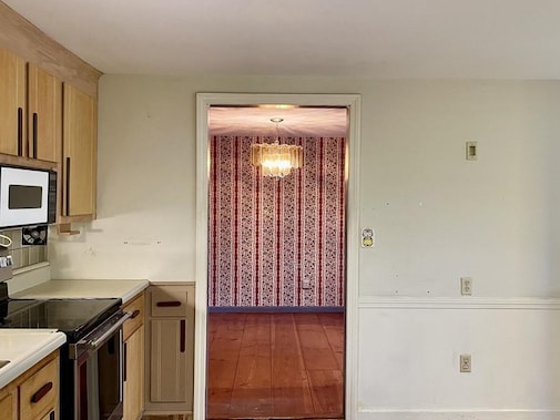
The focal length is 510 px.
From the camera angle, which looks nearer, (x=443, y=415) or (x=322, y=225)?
(x=443, y=415)

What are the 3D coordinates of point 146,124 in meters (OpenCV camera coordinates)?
(-0.82, -0.53, 3.19)

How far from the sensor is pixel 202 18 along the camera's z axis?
216cm

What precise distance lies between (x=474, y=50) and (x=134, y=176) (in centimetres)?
207

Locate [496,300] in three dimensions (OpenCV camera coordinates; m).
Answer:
(1.35, 0.57, 3.15)

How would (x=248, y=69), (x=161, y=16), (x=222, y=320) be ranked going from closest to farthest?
(x=161, y=16)
(x=248, y=69)
(x=222, y=320)

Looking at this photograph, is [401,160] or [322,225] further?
[322,225]

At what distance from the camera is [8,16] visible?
2.08 m

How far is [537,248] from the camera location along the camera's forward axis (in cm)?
315

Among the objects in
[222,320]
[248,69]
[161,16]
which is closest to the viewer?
[161,16]

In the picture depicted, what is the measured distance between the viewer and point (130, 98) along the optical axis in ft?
10.4

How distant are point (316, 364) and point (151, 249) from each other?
6.32ft

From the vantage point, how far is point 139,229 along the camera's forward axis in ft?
10.5

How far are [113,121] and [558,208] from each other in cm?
281

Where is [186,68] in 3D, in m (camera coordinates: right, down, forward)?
(-0.54, -0.82, 2.98)

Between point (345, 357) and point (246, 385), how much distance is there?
3.22 feet

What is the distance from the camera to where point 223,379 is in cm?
393

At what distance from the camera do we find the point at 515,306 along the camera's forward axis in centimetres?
314

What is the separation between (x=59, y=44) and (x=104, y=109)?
63 cm

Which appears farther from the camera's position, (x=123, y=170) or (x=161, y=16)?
(x=123, y=170)

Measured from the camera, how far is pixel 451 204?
124 inches

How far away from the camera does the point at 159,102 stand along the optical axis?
125 inches

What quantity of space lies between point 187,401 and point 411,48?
2.45 m
